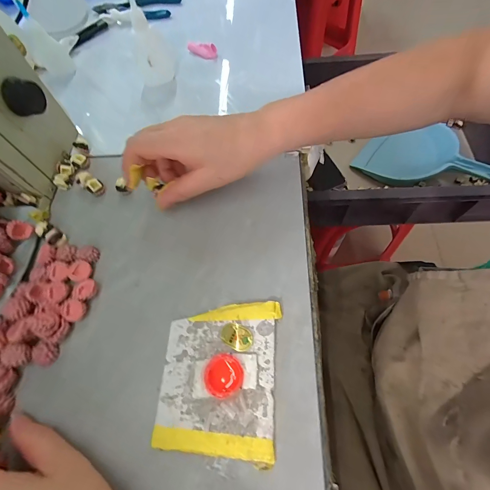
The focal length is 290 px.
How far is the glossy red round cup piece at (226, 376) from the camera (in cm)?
22.6
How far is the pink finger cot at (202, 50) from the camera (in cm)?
40.0
